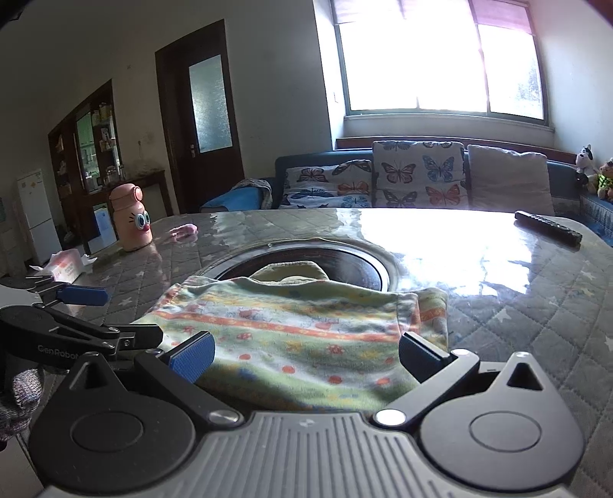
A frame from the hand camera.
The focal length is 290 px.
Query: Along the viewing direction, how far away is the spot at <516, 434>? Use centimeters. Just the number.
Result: 3.8
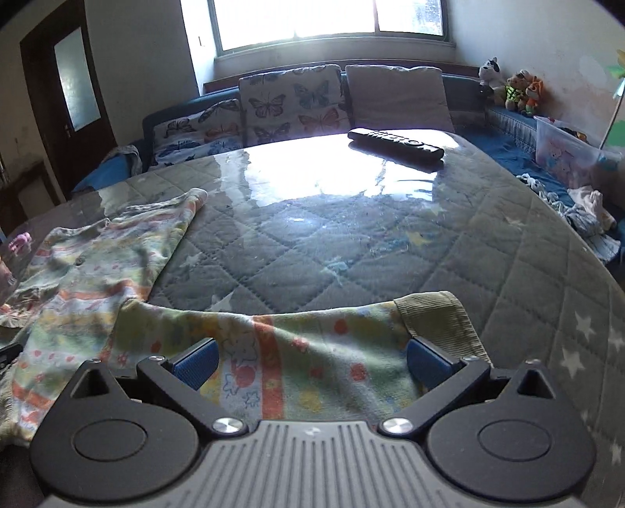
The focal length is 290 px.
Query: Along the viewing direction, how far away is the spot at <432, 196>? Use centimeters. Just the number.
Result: 29.0
